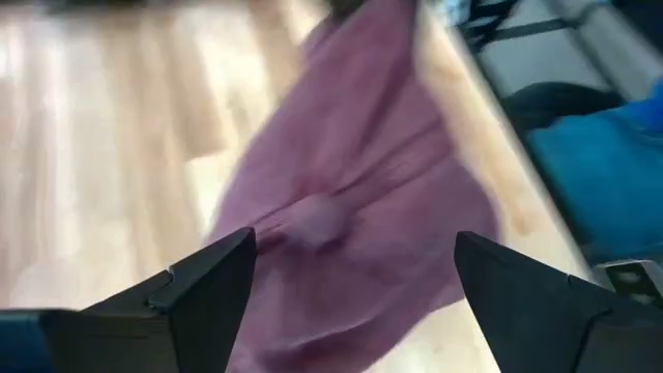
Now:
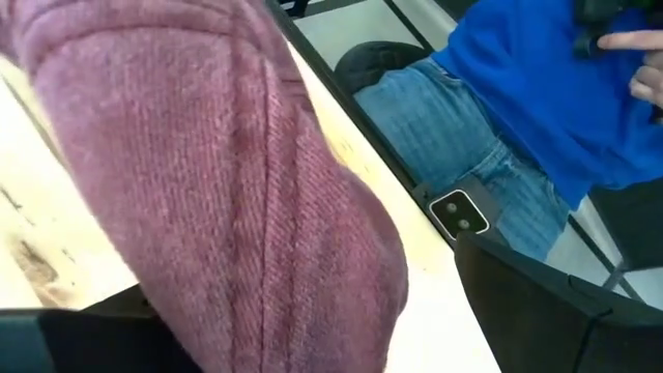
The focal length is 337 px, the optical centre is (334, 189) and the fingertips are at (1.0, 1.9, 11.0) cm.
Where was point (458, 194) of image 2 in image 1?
[639, 266]
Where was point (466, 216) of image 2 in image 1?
[649, 290]
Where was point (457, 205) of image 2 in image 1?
[640, 276]
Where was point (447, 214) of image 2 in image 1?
[621, 283]
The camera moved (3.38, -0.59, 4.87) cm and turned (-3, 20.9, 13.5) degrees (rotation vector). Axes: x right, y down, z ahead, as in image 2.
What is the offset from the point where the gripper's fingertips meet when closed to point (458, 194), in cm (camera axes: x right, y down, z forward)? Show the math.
Same point in image 1: (639, 266)
Lens distortion: small, but there's too little parallax to triangulate reliably
Depth by eye ≈ 28.4 cm
Right of the camera = (x - centre x) × depth / focal length = (458 - 334) × 28.4 / 337 = 10.4 cm
Down from the camera = (y - centre y) × depth / focal length = (194 - 189) × 28.4 / 337 = 0.4 cm
Offset = (right, down, depth) - fingertips = (10.4, 0.4, 28.4) - (1.0, 1.9, 11.0) = (9.4, -1.5, 17.4) cm
Would closing now pinch that exact spot? no
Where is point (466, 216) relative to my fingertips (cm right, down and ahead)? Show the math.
Same point in image 1: (649, 290)
Lens distortion: small, but there's too little parallax to triangulate reliably
Depth by eye ≈ 28.7 cm
Right of the camera ≈ 11.4 cm
Down from the camera ≈ 2.2 cm
Offset = (right, down, depth) - fingertips = (11.4, 2.2, 28.7) - (1.0, 1.9, 11.0) = (10.4, 0.3, 17.7) cm
Would closing now pinch that exact spot? no
